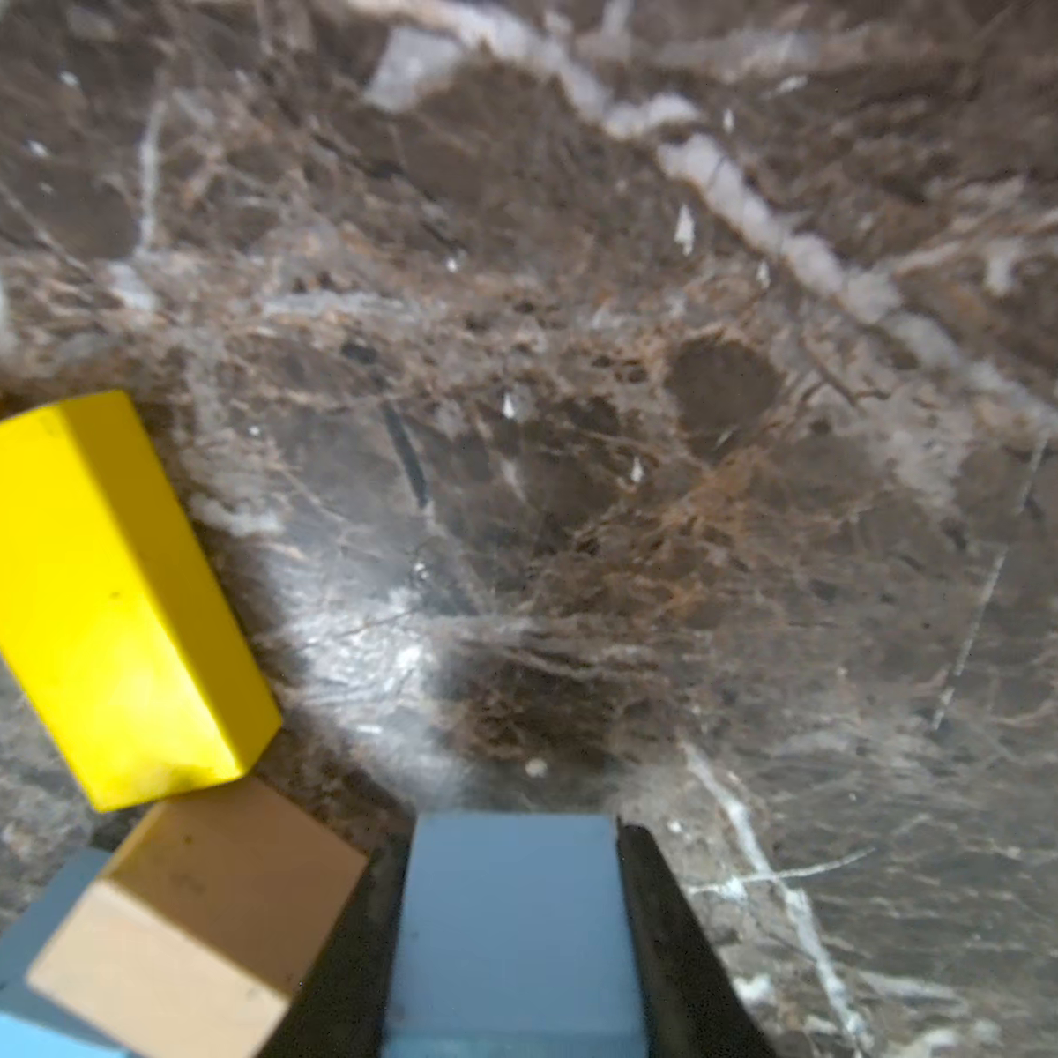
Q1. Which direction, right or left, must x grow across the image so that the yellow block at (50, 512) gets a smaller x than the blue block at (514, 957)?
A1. right

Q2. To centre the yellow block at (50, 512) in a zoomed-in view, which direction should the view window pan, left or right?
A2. left

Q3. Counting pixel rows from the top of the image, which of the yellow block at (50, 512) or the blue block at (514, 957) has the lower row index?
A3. the yellow block

